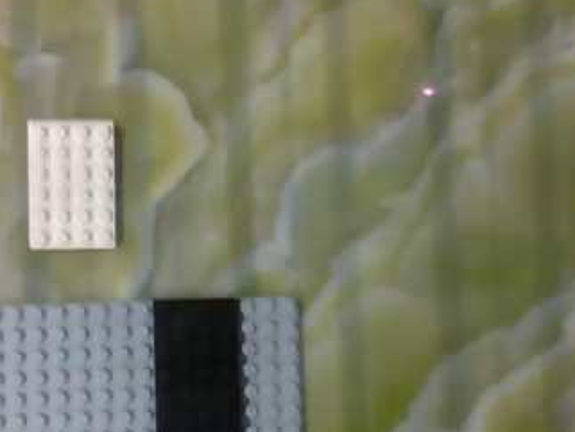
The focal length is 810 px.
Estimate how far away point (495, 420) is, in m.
0.294
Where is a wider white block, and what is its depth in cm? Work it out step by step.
Location: (70, 142)
Edges: (71, 120), (73, 247)
Span in the image = sqrt((73 - 71)^2 + (247 - 120)^2) = 127 px
Actual span ≈ 4.7 cm
Depth = focal length * actual span / span in the image = 810 * 4.7 / 127 = 30.0 cm
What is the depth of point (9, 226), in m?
0.302
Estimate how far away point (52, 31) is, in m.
0.301
